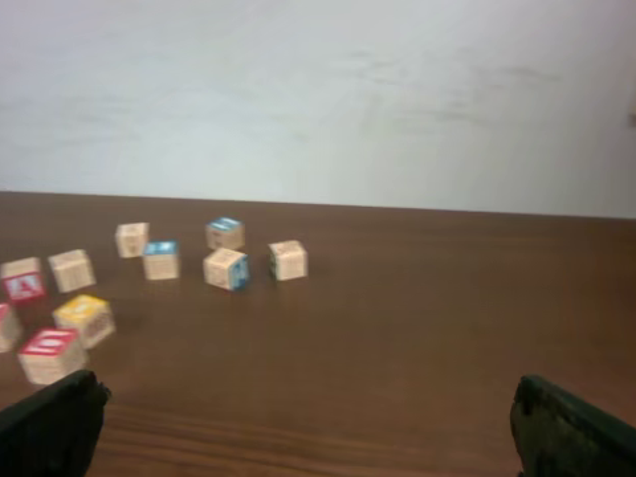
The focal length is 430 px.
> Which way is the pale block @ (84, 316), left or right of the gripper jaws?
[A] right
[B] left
B
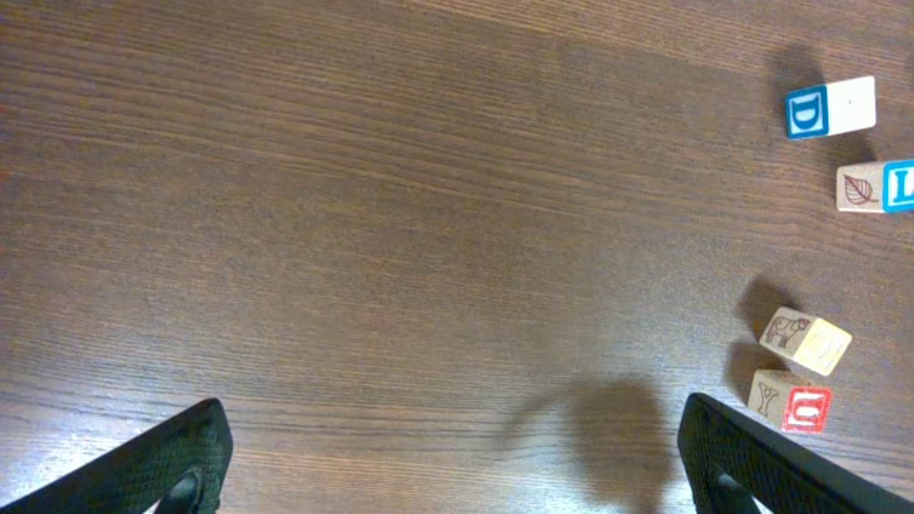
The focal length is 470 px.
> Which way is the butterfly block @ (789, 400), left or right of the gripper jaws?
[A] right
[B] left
A
